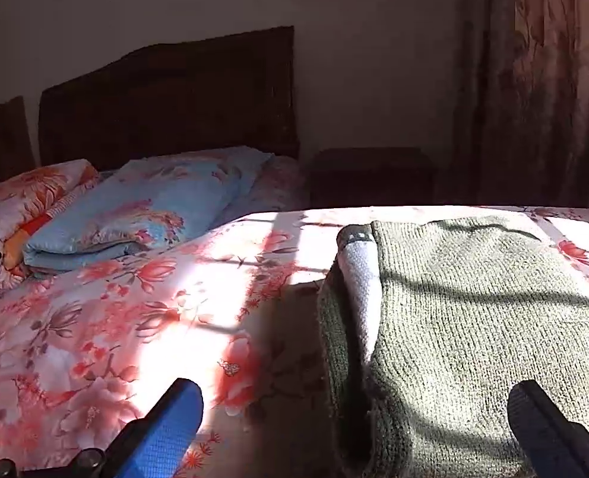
Question: distance from camera to the folded green knit garment at pixel (477, 352)?
Answer: Approx. 180 millimeters

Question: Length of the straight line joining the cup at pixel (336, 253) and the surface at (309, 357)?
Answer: No cup visible

Question: Give me the direct distance from the floral bedspread at pixel (91, 364) to the surface at (300, 197).
Answer: Approx. 1116 millimeters

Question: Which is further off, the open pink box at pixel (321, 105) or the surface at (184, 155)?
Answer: Not in this picture

